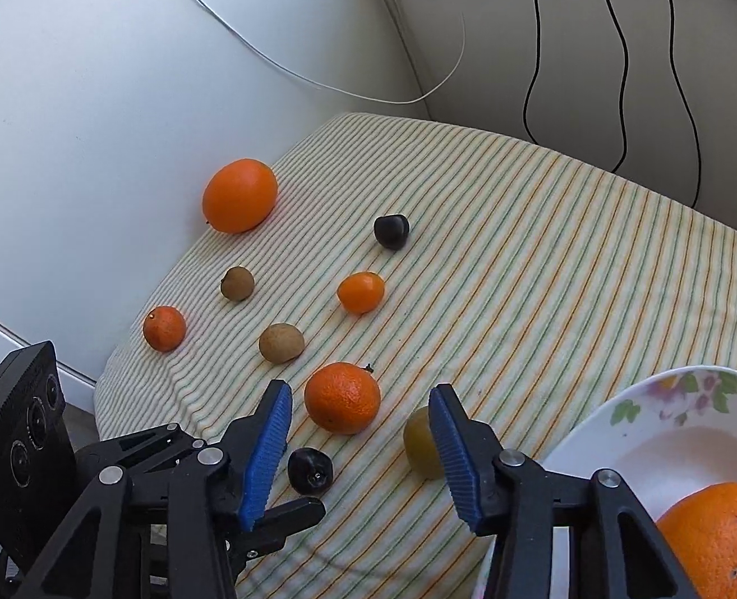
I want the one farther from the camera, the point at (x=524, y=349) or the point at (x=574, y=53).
My answer is the point at (x=574, y=53).
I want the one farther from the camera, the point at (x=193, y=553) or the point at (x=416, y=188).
My answer is the point at (x=416, y=188).
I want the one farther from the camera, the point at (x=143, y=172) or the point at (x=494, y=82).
My answer is the point at (x=494, y=82).
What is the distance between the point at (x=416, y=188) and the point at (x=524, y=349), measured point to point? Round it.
They're about 15 centimeters apart.
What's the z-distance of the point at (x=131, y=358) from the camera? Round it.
The depth is 28 centimeters.
